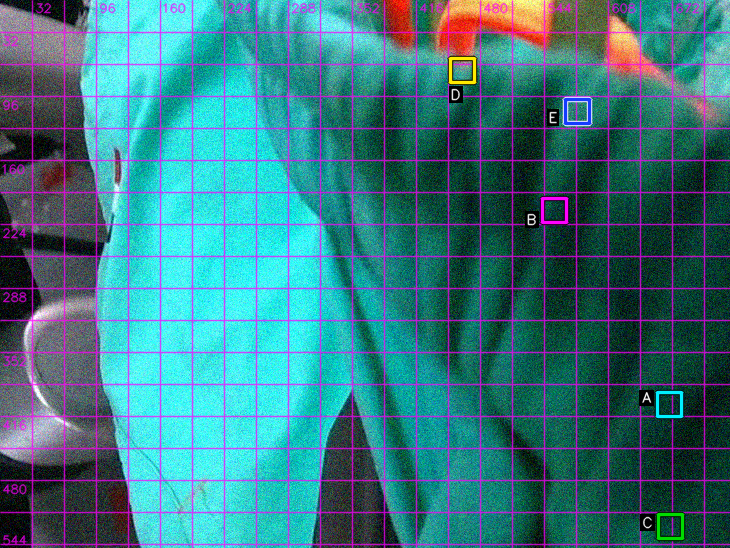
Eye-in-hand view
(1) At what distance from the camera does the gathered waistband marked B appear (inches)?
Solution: 2.6 inches
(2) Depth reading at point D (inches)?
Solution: 2.5 inches
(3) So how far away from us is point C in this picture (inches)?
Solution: 2.5 inches
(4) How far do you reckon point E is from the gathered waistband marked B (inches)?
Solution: 0.5 inches
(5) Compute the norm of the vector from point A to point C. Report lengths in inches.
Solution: 0.6 inches
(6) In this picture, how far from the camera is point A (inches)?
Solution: 2.5 inches
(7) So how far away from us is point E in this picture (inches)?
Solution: 2.4 inches
